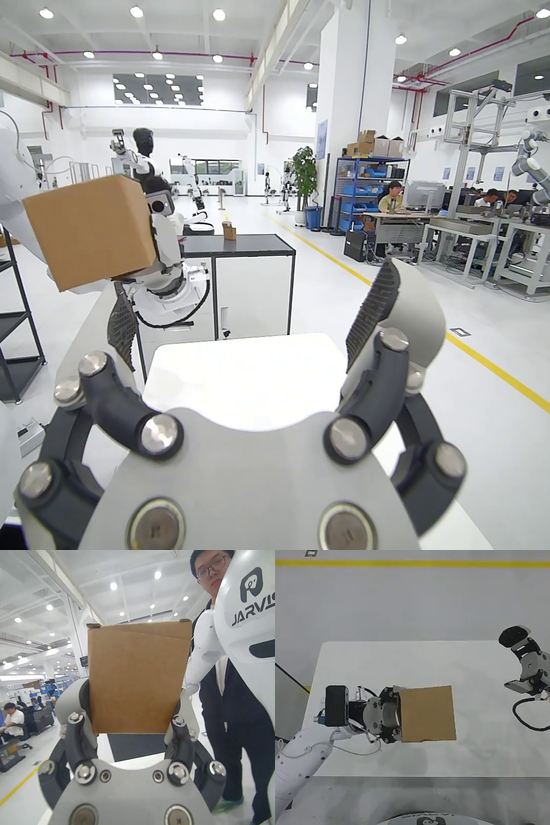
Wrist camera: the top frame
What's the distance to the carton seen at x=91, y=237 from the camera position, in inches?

Depth: 7.6 inches.

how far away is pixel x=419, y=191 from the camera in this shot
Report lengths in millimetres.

About 3775 millimetres from the camera.

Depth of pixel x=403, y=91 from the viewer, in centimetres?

614.9 centimetres or so.

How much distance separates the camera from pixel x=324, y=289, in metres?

Maybe 2.818 metres.

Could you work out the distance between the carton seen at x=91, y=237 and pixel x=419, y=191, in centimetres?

441.4 centimetres or so.

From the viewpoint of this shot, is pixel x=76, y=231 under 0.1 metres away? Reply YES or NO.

NO

